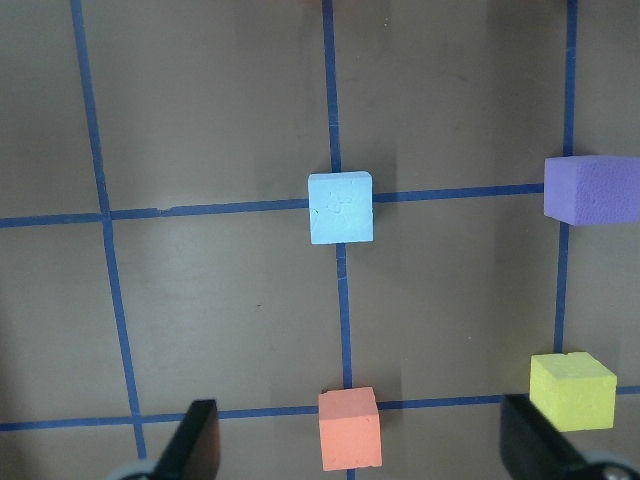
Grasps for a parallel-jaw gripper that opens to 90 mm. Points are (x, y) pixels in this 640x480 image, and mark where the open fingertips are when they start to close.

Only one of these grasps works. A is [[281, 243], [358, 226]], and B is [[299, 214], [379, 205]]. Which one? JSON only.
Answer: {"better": "B", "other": "finger_hits_object"}

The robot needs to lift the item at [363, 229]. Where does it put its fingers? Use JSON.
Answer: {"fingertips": [[300, 209], [379, 204]]}

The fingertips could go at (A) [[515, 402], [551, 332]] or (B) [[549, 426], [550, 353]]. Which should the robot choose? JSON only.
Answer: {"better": "B", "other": "slips"}

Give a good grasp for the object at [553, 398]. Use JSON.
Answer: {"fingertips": [[552, 422], [587, 350]]}

